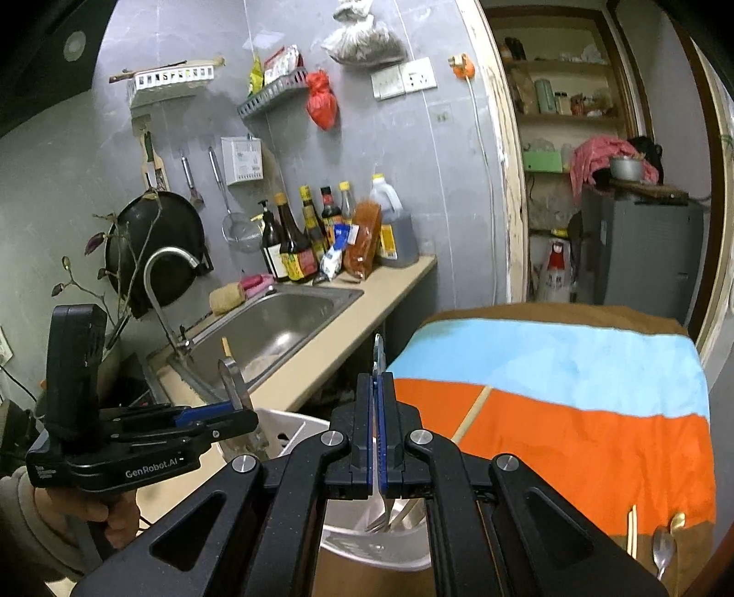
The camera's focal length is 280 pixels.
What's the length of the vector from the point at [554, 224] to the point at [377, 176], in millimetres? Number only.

1486

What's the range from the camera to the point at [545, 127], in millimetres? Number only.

1274

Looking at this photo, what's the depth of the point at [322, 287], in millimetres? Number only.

742

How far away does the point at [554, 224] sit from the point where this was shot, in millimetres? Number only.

1516

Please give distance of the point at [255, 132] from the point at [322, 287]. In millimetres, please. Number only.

624

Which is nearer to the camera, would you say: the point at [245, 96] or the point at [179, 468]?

point at [179, 468]

